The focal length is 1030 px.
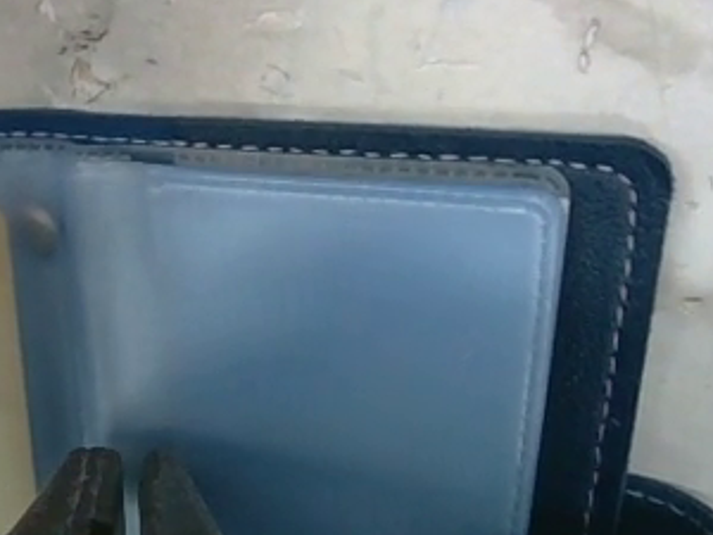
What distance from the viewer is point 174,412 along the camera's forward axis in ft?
0.449

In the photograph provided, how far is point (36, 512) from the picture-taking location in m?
0.109

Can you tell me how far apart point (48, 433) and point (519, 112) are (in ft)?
0.249

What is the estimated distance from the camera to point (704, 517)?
134 mm

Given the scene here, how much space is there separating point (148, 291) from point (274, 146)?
0.081 ft

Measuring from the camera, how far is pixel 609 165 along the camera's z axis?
0.123m

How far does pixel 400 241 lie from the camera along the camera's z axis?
0.411 ft

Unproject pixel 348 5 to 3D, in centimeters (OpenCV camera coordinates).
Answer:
(-0.2, -3.0, 12.4)

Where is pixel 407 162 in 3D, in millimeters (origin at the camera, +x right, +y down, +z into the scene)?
(5, -12, 127)

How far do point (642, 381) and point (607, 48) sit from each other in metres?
0.040

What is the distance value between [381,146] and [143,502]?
0.055m

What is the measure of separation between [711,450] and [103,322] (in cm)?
7.8

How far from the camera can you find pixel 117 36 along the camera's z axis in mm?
131

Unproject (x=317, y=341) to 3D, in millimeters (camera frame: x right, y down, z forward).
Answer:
(-5, 9, 130)

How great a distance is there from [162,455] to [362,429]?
0.088ft

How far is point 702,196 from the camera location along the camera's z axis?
0.123 meters

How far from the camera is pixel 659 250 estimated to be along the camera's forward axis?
0.125m

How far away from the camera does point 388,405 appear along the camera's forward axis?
5.16 inches
